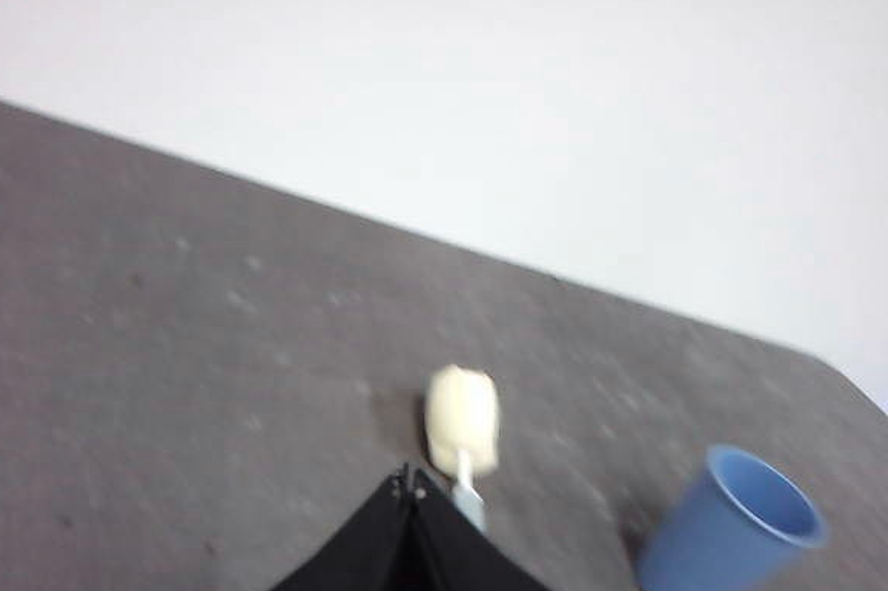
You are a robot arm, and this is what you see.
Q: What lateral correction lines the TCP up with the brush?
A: Right by 3.6 cm
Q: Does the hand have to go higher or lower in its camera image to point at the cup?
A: Down
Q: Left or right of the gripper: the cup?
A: Right
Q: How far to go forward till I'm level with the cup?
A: 27.0 cm
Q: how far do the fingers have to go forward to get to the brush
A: 33.5 cm
